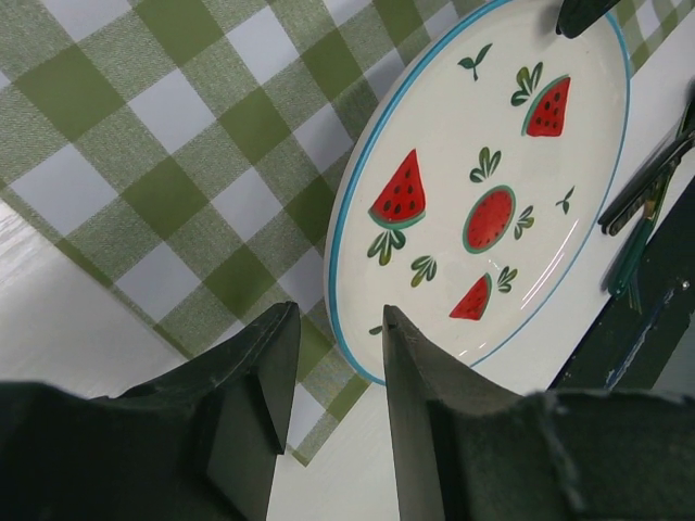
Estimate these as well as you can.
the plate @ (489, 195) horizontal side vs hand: right
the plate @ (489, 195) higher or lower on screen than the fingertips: higher
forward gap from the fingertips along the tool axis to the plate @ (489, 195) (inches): 3
